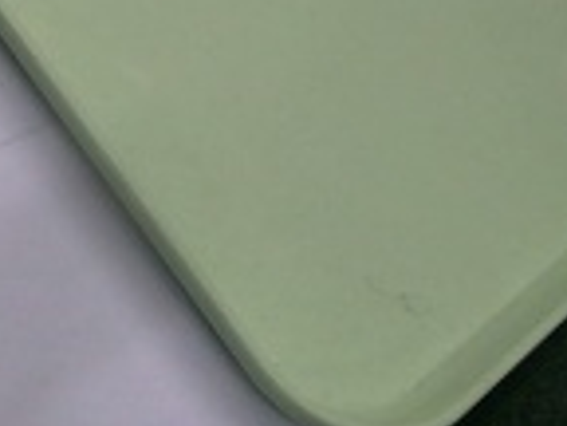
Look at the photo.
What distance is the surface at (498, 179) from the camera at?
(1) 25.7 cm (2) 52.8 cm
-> (1)
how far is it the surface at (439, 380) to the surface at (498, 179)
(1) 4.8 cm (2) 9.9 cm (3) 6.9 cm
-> (3)
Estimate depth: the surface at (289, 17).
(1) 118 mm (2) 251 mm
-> (2)
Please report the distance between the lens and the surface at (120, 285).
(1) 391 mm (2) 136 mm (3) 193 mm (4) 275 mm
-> (3)
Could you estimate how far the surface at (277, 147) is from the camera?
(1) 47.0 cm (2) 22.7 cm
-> (2)
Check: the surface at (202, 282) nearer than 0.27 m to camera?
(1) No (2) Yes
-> (2)
